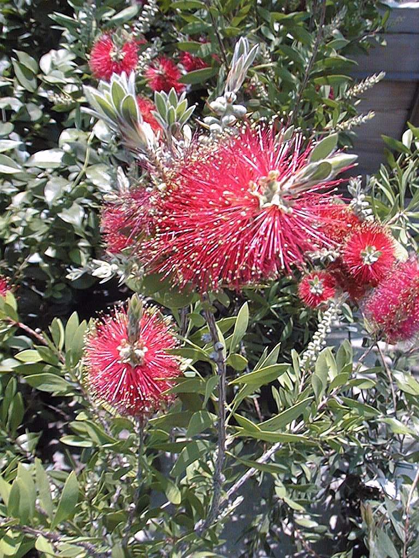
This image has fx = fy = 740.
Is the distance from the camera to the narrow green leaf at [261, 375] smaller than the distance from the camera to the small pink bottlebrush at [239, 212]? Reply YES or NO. NO
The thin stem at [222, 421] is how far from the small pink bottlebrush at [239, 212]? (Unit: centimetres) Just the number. 20
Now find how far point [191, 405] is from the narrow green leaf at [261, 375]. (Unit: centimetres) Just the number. 10
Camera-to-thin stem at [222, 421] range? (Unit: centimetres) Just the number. 61
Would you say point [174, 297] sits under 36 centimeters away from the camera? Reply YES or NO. NO
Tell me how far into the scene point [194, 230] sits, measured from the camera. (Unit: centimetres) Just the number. 51
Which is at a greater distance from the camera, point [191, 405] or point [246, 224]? point [191, 405]
